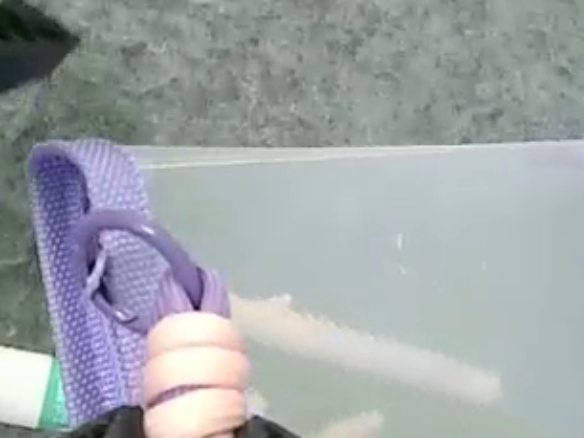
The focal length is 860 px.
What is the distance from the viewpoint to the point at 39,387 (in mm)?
217

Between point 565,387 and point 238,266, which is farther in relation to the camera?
point 565,387

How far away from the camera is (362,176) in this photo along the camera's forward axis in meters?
0.266

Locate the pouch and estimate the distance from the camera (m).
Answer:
[443, 318], 0.263 m

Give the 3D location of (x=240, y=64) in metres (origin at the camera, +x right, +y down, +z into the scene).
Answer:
(-0.017, -0.049, 0.282)

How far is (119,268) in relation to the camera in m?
0.163

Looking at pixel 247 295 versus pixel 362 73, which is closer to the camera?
pixel 247 295

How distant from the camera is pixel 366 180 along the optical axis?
0.266 meters

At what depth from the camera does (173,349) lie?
0.138m

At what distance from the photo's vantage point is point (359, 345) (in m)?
0.251

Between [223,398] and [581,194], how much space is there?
0.201 m

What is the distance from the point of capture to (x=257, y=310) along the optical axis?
242mm

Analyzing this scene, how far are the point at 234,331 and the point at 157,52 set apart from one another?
0.502ft

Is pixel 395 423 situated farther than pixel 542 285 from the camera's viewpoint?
No

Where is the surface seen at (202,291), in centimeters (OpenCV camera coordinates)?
(-1.6, 1.3, 14.9)

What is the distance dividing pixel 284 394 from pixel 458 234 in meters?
0.077

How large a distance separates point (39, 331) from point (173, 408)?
11.9 centimetres

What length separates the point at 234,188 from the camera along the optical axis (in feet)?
0.819

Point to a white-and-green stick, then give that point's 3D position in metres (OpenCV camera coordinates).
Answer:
(12, 385), at (-0.072, 0.043, 0.216)
